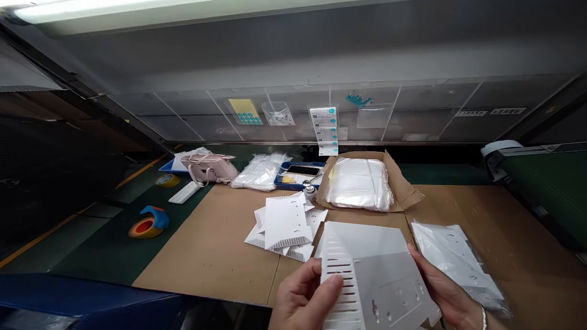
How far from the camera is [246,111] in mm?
650

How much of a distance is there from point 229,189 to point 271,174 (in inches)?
9.84

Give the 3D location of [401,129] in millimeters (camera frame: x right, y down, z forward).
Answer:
(436, -190, 557)

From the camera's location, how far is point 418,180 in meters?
0.652

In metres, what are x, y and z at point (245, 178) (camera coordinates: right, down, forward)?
(-0.231, 0.088, 0.817)

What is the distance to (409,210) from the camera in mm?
531

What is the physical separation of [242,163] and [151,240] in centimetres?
57.0

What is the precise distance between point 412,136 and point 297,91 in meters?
0.514

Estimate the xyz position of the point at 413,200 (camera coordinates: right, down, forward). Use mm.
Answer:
(412, 166, 464)

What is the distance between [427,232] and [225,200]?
32.40 inches

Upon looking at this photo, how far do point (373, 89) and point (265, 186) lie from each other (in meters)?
0.664

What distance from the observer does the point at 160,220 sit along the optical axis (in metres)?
0.767

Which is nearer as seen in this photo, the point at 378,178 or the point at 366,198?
the point at 366,198

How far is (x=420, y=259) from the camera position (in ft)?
0.736

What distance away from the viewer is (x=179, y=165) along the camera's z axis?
1.024 meters

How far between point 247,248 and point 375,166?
67.2 centimetres

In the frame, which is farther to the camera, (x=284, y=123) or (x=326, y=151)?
(x=326, y=151)

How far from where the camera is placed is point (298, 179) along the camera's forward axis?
2.446 feet

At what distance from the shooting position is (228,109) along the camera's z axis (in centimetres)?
66.8

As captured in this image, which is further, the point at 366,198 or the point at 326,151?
the point at 326,151

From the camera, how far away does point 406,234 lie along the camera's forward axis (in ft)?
1.560
